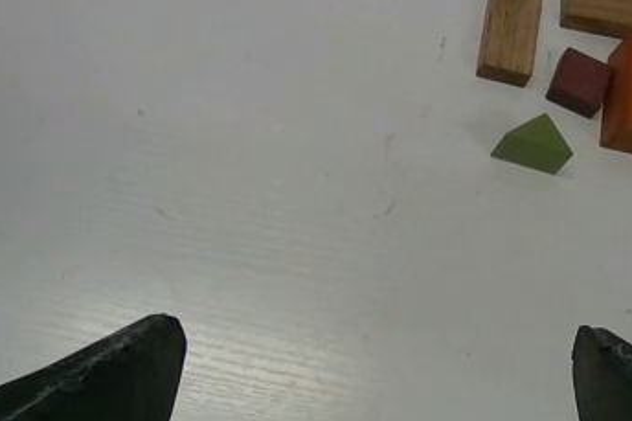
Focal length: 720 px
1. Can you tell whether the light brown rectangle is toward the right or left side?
right
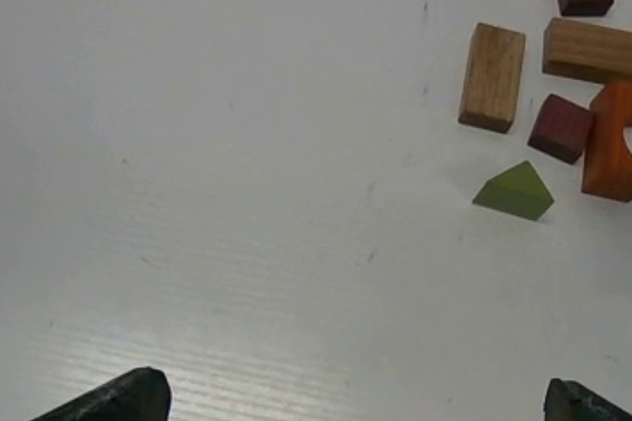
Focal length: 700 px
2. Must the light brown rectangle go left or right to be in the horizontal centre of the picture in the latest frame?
left
